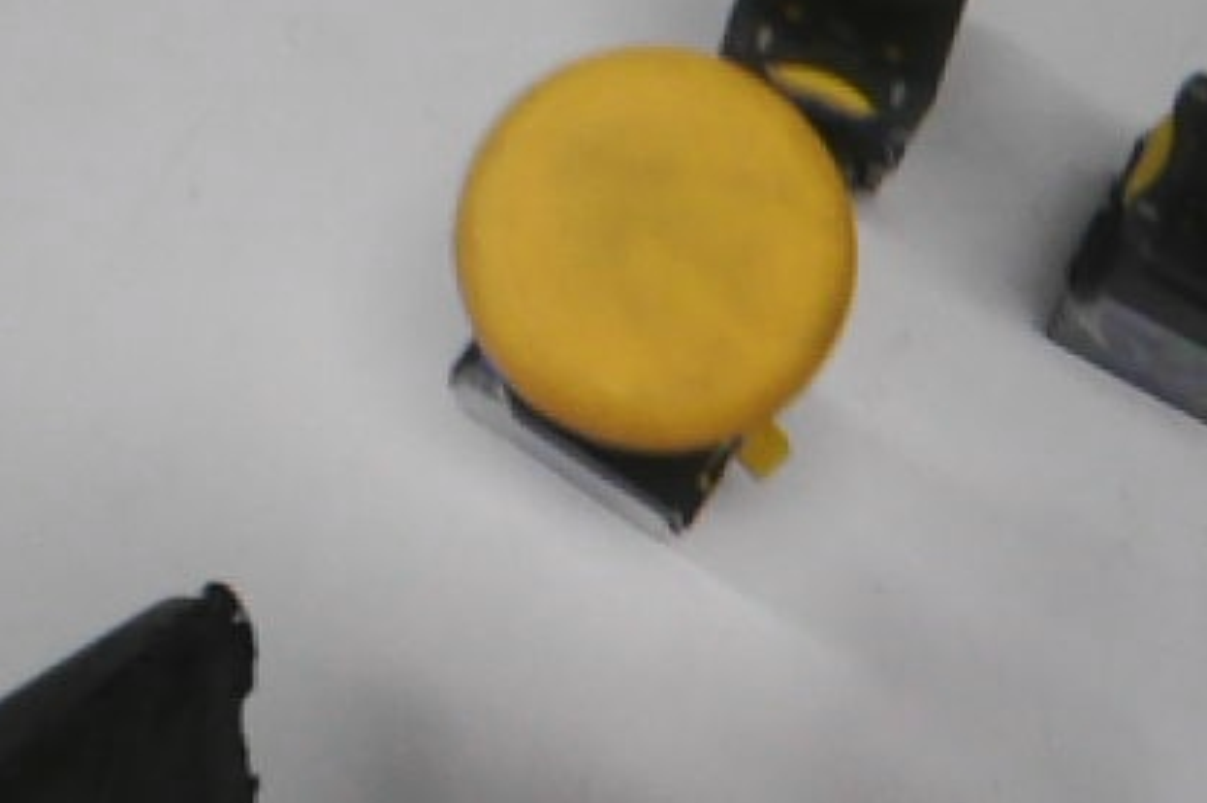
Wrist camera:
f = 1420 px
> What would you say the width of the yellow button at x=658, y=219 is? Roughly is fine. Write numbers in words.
Four centimetres
